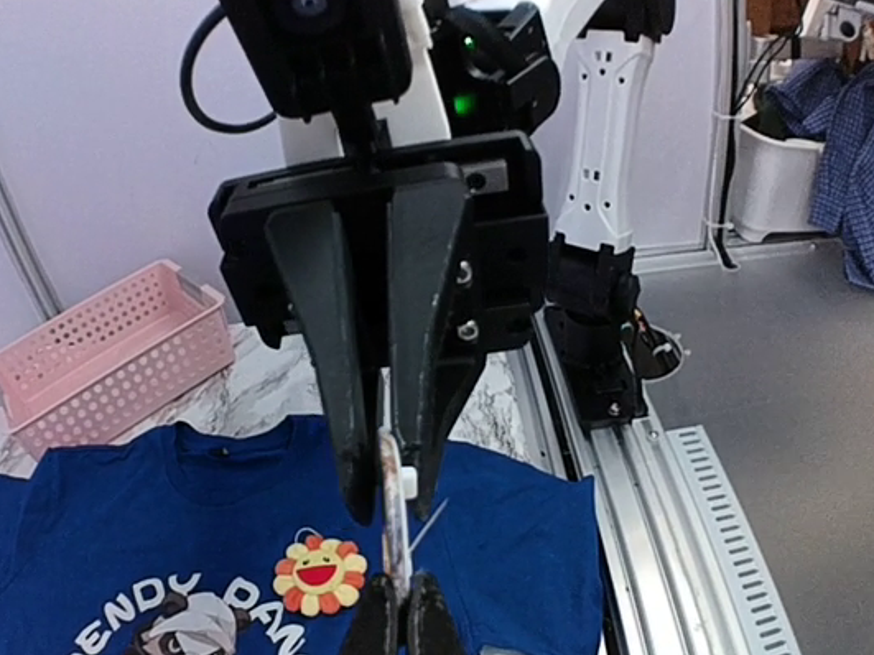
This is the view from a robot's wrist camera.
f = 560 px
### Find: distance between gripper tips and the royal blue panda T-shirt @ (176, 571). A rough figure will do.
41 cm

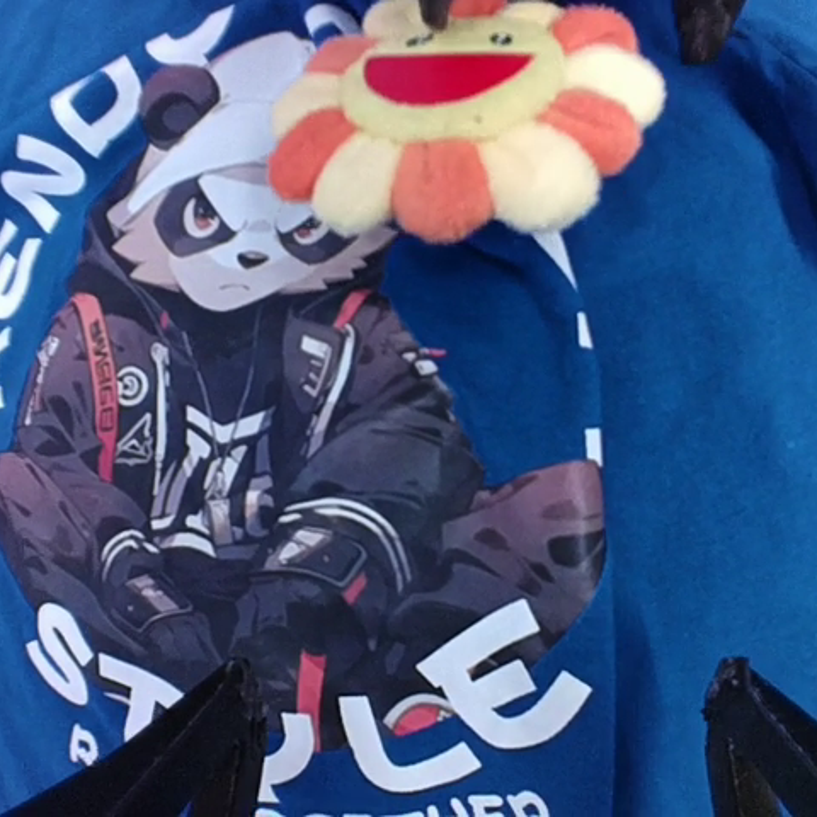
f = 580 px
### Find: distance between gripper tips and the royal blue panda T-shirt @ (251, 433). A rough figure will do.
8 cm

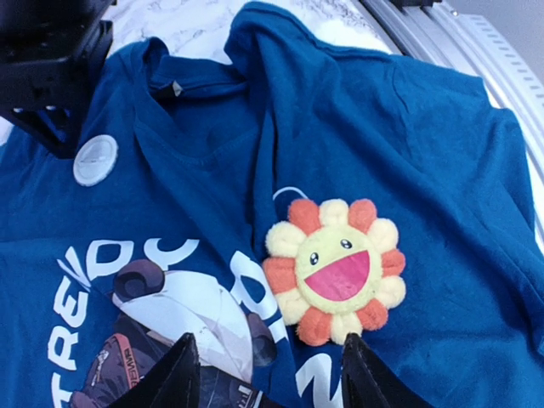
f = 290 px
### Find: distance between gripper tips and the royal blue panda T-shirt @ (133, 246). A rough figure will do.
9 cm

